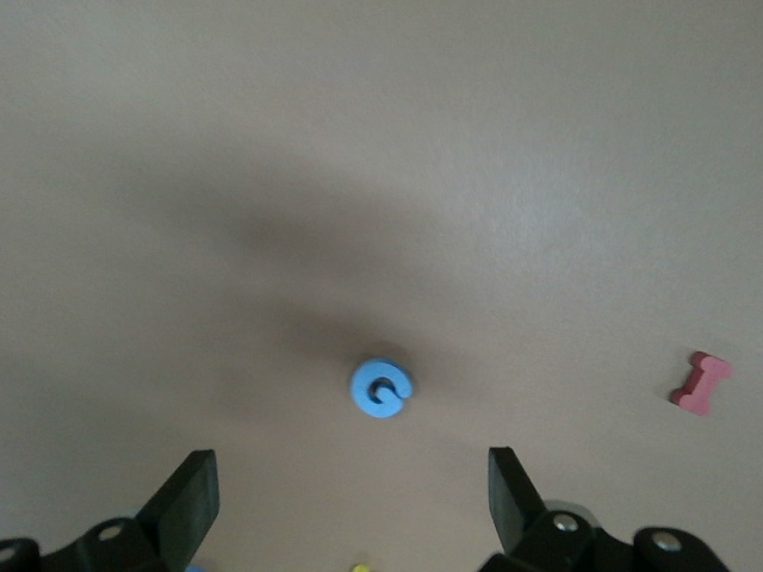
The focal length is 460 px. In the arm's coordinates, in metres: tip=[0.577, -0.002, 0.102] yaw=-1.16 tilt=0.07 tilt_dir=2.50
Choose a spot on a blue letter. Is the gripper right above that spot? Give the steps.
Blue letter: at (380, 387)
Going straight down, the gripper lands at: (373, 370)
Gap right in the image ≈ 0.003 m
Gap up in the image ≈ -0.010 m
Image right, in the arm's axes = (cos(yaw), sin(yaw)) = (cos(-1.16), sin(-1.16)) = (0.399, -0.917)
Image up, in the arm's axes = (-sin(yaw), cos(yaw)) = (0.917, 0.399)
Move = gap right × image right + gap up × image up = 0.003 × (0.399, -0.917) + (-0.010) × (0.917, 0.399) = (-0.008, -0.007) m
New position = tip + move = (0.577, -0.002) + (-0.008, -0.007) = (0.569, -0.009) m
Distance to move = √((-0.008)² + (-0.007)²) = 0.011 m
Lined up (within 0.02 m)? 0.011 < 0.02, so yes
